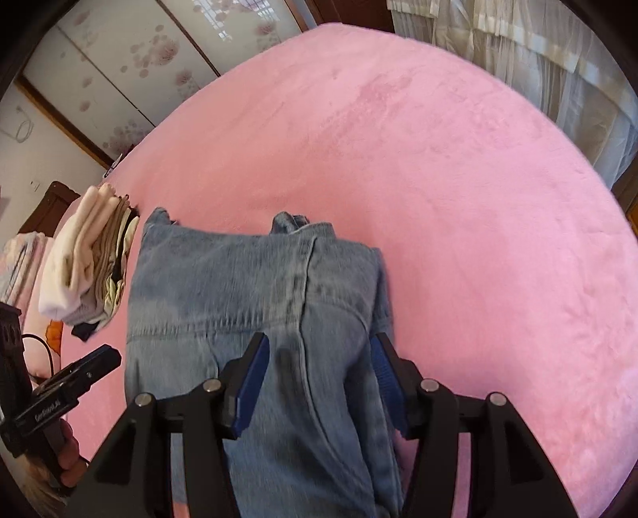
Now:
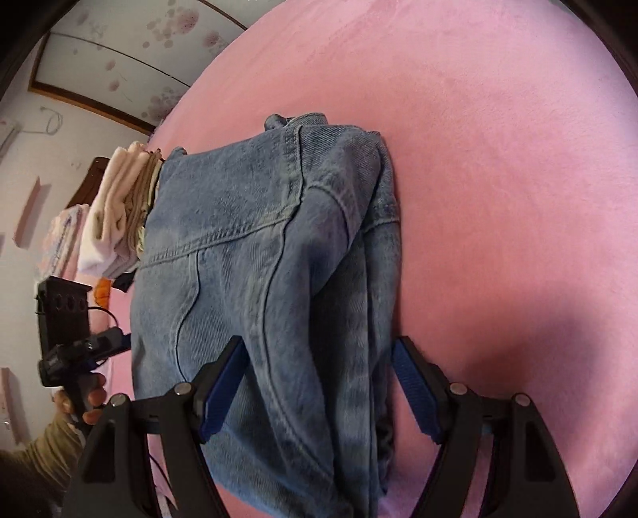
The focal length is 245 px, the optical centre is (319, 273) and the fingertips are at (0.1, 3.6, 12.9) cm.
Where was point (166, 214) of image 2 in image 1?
[159, 285]
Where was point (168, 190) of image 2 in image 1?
[157, 259]
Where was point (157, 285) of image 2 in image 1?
[165, 360]
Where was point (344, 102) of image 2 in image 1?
[343, 209]
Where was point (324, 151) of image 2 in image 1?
[337, 264]
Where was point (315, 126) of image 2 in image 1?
[327, 238]
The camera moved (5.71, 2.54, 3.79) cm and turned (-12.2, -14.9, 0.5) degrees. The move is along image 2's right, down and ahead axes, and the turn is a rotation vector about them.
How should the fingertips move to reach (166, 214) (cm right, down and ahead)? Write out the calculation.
Match in image 1: (159, 285)
Lens distortion: too large to triangulate
Estimated depth ≈ 19.4 cm
Right of the camera ≈ -14.4 cm
Down from the camera ≈ -5.6 cm
From the fingertips = (right, down, depth) − fingertips = (-14.4, -5.6, 19.4) − (0.1, 3.6, 12.9) = (-14.5, -9.2, 6.5) cm
Is that point where the fingertips would close? no
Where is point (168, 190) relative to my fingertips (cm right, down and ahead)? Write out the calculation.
Match in image 1: (157, 259)
Lens distortion: too large to triangulate
Estimated depth ≈ 20.7 cm
Right of the camera ≈ -15.5 cm
Down from the camera ≈ -8.5 cm
From the fingertips = (right, down, depth) − fingertips = (-15.5, -8.5, 20.7) − (0.1, 3.6, 12.9) = (-15.6, -12.1, 7.8) cm
Is that point where the fingertips would close? no
